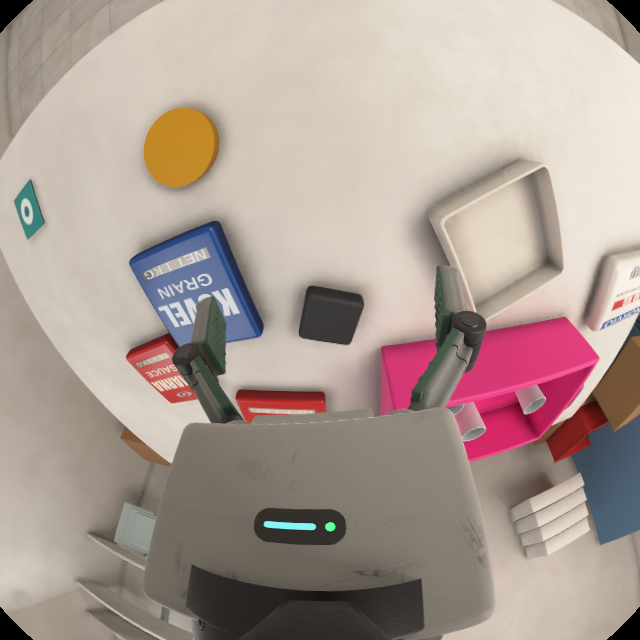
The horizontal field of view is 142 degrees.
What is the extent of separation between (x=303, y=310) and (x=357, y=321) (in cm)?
7.5

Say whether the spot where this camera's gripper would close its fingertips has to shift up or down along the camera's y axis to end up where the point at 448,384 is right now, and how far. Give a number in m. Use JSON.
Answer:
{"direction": "down", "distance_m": 0.039}

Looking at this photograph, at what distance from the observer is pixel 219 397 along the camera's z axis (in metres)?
0.090

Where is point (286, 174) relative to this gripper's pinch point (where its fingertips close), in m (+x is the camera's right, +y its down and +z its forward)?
(-0.041, -0.152, 0.106)

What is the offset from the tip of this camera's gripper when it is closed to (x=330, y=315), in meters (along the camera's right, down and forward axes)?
(0.012, 0.009, 0.188)

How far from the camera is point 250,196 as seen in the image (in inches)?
10.97

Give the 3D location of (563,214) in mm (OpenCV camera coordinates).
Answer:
(382, -165, 253)

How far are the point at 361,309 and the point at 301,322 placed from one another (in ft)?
0.277

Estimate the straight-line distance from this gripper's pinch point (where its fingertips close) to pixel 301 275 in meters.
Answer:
0.193

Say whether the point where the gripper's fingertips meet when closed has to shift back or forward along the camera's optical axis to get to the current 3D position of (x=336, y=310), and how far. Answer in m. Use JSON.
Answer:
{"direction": "forward", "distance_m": 0.183}

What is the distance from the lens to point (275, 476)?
50 millimetres

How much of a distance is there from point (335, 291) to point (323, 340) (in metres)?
0.075

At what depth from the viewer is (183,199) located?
27.6 centimetres

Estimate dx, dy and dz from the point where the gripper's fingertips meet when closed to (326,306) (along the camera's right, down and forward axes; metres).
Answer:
(0.006, -0.003, 0.180)

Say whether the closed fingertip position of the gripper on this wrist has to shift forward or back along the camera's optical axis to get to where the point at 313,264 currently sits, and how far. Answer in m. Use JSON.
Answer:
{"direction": "forward", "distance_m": 0.176}

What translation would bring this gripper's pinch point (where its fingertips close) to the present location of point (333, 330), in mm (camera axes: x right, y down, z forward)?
(16, 30, 204)

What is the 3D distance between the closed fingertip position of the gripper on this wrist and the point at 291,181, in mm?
185

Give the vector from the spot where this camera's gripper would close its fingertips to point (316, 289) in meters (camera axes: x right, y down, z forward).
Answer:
(-0.007, -0.025, 0.182)

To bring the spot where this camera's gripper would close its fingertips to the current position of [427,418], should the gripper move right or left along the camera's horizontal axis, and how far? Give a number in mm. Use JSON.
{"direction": "right", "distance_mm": 23}

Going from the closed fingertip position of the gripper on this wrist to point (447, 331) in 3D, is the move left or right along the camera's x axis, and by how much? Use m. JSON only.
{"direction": "right", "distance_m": 0.058}
